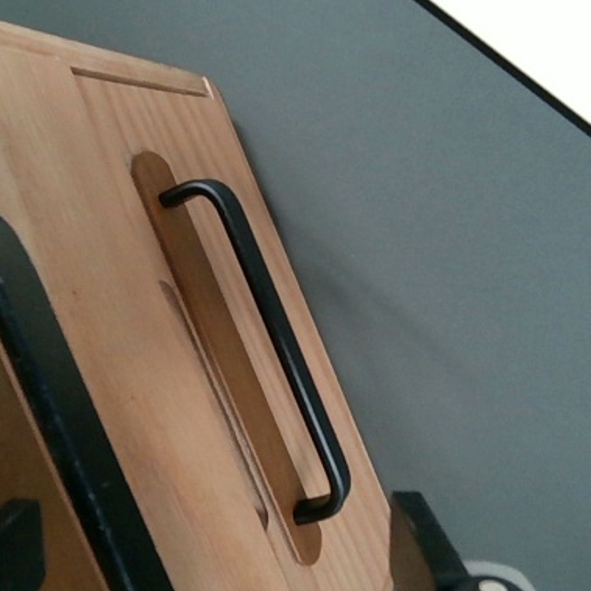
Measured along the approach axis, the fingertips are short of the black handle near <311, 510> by 0.116 m.
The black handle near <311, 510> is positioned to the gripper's right.
